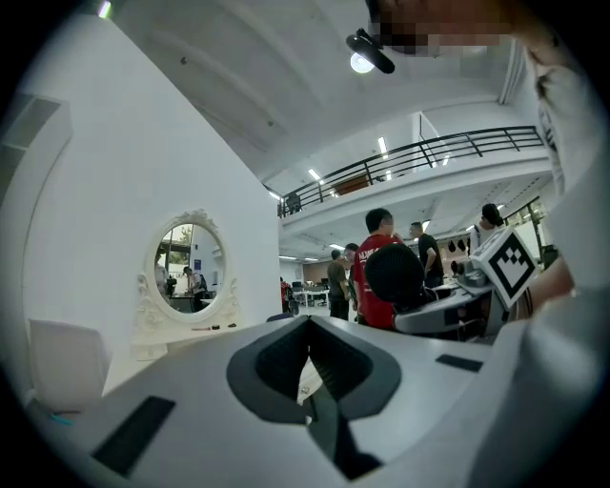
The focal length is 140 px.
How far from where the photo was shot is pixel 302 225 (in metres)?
3.47

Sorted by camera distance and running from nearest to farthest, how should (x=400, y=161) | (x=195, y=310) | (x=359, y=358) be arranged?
(x=359, y=358) → (x=195, y=310) → (x=400, y=161)

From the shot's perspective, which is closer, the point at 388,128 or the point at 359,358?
the point at 359,358

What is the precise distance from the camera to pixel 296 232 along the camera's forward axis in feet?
11.79

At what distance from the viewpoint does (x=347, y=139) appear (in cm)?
372.5

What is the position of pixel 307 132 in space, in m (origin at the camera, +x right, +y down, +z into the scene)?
(0.050, -3.203, 3.511)

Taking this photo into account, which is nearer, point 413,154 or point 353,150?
point 413,154

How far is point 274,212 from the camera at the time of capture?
1.51 meters

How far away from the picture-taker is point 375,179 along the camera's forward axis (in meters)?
2.83

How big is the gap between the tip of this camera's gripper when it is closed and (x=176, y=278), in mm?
960

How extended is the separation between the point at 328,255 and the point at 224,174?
5.54 m

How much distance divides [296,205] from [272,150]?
2.09 meters

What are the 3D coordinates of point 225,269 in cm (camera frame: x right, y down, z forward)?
(-56.0, 17.2, 92.2)

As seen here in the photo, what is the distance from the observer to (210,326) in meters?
0.72

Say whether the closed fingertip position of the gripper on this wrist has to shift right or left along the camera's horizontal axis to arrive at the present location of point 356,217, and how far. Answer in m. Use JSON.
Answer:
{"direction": "right", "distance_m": 1.146}

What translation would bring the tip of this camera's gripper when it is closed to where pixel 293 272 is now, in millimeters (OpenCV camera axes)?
(-513, 1053, 5596)

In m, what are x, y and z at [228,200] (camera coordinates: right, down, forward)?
(-0.613, -0.350, 1.035)

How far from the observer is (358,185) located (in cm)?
297.2

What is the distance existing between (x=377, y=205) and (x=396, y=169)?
1.23 meters

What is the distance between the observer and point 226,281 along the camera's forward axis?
90.6 cm

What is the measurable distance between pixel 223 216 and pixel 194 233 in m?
0.24

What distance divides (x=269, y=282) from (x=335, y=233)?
335.3 cm

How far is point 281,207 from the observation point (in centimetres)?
406.9

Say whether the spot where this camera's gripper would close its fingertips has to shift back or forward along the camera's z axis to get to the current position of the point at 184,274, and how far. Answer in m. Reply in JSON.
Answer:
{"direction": "forward", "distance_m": 0.606}

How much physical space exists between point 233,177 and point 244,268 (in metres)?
0.79

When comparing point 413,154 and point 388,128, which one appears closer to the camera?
point 413,154

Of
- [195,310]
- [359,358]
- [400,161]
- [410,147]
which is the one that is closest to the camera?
[359,358]
